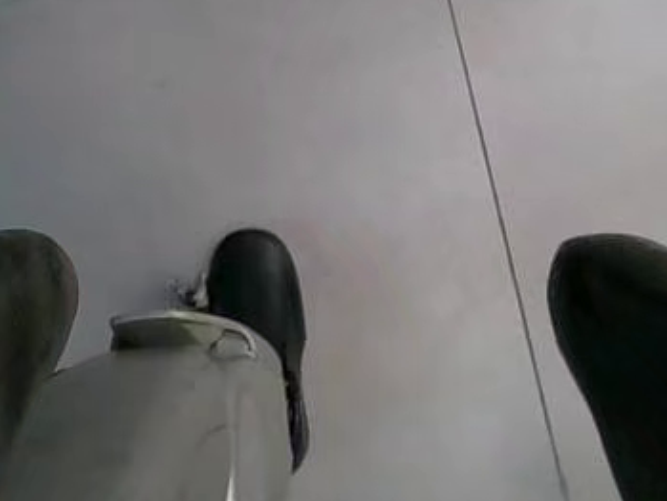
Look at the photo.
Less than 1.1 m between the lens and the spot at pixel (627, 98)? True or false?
true
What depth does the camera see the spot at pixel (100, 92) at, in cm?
58.3
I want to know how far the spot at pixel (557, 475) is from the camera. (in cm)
63.4
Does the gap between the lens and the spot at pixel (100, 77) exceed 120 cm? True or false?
false
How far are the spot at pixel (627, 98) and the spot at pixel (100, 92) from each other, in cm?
40.5
